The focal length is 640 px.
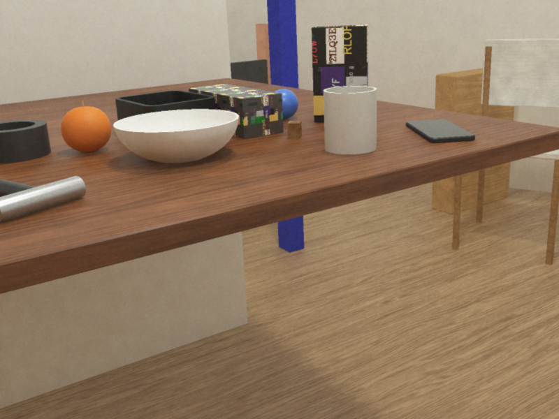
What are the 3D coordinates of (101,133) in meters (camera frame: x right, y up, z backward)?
(-0.279, 0.120, -1.000)

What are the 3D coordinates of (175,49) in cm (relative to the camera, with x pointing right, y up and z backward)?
(-29.9, 45.7, -182.8)

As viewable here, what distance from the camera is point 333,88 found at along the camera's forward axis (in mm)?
966

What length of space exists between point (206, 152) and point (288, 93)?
34.4 cm

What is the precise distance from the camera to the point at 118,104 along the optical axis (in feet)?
3.742

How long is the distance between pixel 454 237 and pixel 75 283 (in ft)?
5.296

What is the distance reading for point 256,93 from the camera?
1.098 metres

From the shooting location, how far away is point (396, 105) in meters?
1.326

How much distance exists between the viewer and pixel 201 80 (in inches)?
74.63

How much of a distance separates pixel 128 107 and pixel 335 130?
0.393m

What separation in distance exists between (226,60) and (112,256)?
1.372 meters

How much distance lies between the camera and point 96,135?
99.5 centimetres

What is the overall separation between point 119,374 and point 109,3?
1075mm

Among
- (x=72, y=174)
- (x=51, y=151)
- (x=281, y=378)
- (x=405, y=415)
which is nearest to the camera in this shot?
(x=72, y=174)

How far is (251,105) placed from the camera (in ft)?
3.468

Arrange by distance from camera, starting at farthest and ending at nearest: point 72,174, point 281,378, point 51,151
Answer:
point 281,378 → point 51,151 → point 72,174

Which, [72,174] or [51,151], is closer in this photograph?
[72,174]

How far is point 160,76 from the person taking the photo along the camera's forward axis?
71.75 inches

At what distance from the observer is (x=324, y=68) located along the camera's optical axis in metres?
1.146

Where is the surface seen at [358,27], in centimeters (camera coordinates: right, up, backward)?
(13.8, 31.7, -111.2)

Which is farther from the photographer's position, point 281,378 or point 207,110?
point 281,378

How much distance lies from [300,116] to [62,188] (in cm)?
59.8
